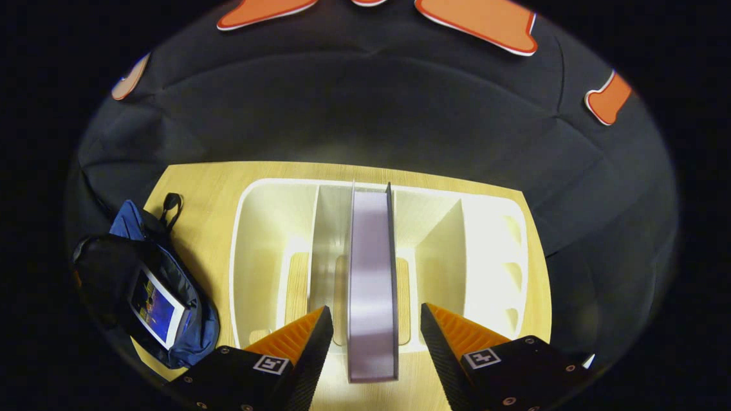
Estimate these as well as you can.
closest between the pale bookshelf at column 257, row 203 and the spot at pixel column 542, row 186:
The pale bookshelf at column 257, row 203.
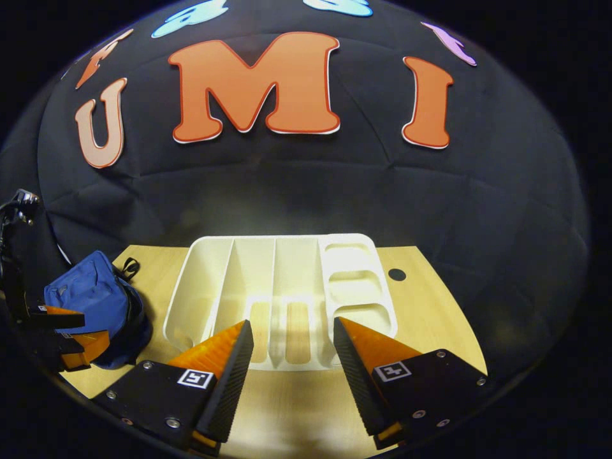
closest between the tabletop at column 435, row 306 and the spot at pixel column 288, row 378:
The spot at pixel column 288, row 378.
